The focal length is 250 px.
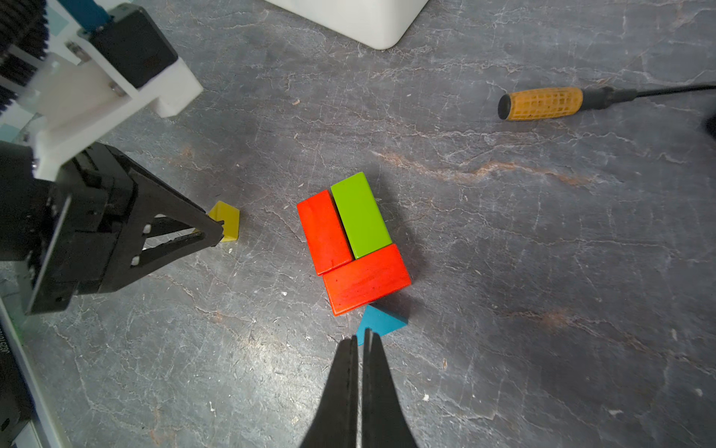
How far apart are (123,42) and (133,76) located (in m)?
0.014

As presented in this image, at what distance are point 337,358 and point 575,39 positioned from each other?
321 mm

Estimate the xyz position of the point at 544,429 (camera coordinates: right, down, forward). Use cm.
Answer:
(12.4, 12.8, 16.2)

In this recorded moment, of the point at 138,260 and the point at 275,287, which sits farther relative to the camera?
the point at 275,287

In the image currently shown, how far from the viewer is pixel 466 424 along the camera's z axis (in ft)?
0.561

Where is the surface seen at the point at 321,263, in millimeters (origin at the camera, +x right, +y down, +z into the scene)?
(-24, 33, 192)

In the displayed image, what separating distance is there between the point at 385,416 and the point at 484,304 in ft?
0.513

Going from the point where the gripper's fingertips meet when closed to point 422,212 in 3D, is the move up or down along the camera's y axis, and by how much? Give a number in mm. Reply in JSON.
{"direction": "up", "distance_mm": 54}

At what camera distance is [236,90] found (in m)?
0.305

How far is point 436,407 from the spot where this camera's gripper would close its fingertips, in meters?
0.126

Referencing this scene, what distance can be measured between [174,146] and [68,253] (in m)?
0.211

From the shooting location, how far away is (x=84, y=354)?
0.251 m

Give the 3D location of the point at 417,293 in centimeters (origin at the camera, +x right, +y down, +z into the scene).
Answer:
(5.2, 5.7, 19.9)

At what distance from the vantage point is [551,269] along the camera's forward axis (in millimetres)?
184

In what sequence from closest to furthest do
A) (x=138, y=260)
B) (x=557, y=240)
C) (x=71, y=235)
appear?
1. (x=71, y=235)
2. (x=138, y=260)
3. (x=557, y=240)

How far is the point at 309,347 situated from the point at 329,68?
265 millimetres

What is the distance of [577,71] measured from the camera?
0.722 ft

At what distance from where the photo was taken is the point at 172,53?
0.474 feet

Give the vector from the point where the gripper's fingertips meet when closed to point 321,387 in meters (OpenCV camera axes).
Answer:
(-0.025, 0.074, 0.101)

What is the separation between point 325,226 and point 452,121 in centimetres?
14.9

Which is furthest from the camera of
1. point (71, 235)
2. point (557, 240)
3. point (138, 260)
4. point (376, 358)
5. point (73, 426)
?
point (73, 426)

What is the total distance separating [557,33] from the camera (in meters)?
0.233

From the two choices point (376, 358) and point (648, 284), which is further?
point (648, 284)

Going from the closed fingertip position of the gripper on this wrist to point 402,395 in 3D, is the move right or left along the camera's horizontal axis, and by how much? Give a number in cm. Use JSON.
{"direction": "right", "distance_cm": 3.6}

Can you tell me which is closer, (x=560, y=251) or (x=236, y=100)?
(x=560, y=251)

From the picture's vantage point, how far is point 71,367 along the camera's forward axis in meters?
0.250

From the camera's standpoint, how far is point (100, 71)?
12.4 centimetres
